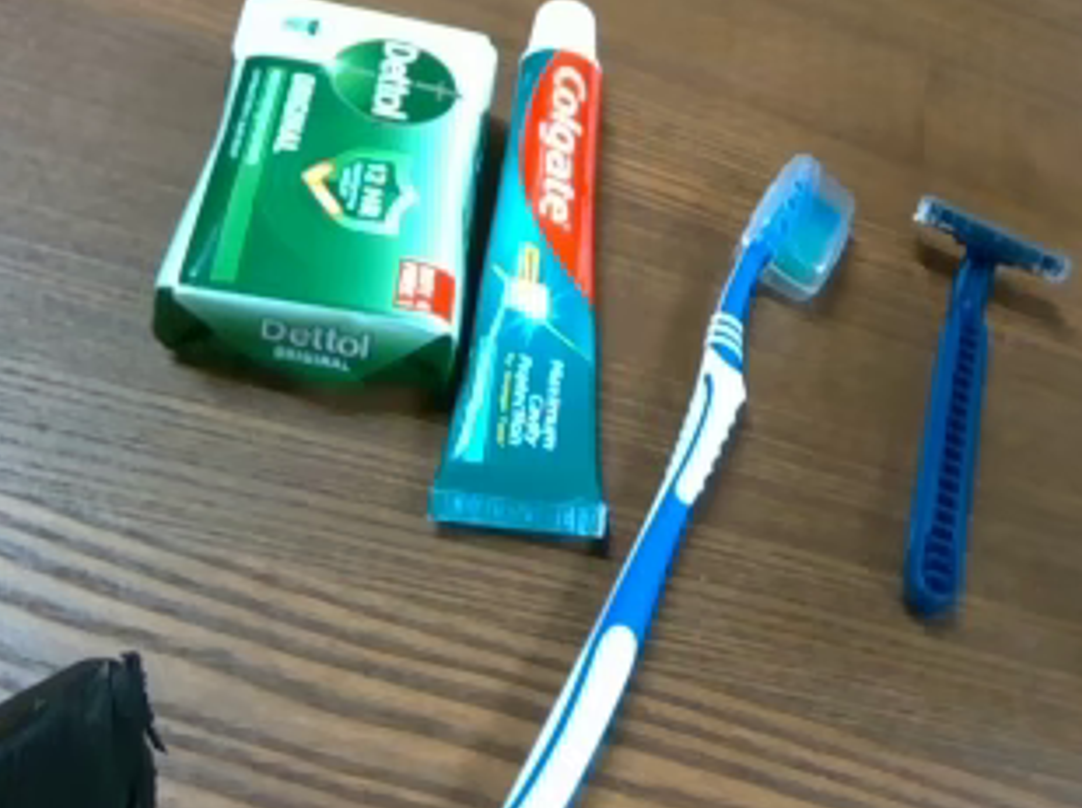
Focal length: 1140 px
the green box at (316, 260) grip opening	2.0 inches
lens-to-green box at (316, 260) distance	8.5 inches
